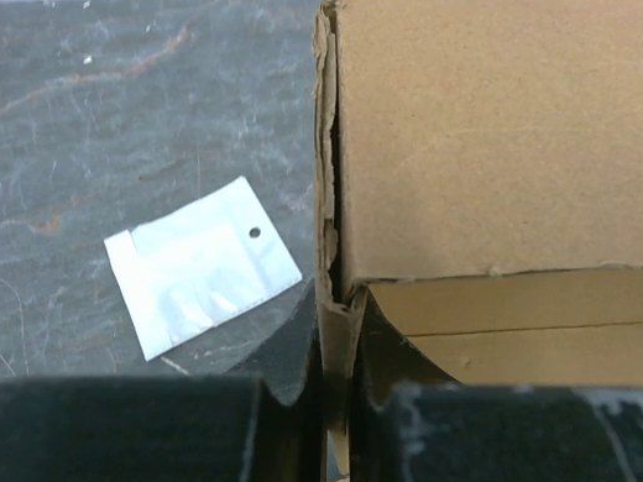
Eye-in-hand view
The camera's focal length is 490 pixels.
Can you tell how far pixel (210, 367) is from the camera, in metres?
0.294 metres.

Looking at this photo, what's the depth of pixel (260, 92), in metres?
0.407 metres.

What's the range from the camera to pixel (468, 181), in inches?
2.4 inches.

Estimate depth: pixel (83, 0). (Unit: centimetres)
47.4 centimetres.

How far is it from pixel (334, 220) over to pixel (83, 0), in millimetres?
523 millimetres.

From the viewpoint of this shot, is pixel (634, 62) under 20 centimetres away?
Yes.

